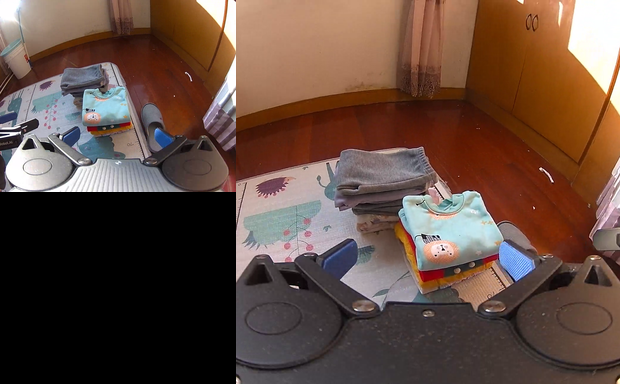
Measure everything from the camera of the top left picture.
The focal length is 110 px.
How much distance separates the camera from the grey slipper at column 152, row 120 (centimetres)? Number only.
49.8

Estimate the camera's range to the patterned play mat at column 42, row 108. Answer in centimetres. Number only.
69.4

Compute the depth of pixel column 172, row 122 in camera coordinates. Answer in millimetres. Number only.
545

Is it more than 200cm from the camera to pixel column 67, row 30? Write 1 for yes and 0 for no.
0

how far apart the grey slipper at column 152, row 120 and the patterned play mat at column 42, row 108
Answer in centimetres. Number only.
73.4

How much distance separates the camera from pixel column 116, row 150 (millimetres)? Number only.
478

